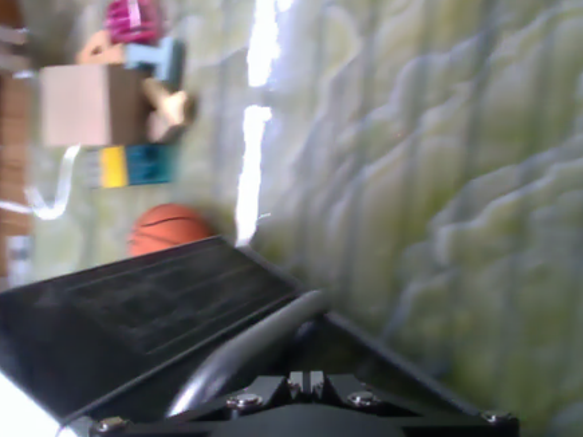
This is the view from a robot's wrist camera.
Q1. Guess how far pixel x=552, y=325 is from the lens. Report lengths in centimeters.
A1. 40.9 cm or so.

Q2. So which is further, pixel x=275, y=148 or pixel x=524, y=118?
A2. Pixel x=275, y=148 lies farther out.

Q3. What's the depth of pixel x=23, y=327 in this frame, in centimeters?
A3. Approximately 26.8 cm.

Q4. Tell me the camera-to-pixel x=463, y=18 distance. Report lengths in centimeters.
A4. It's about 41.1 cm away.

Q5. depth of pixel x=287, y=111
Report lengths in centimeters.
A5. About 47.0 cm.

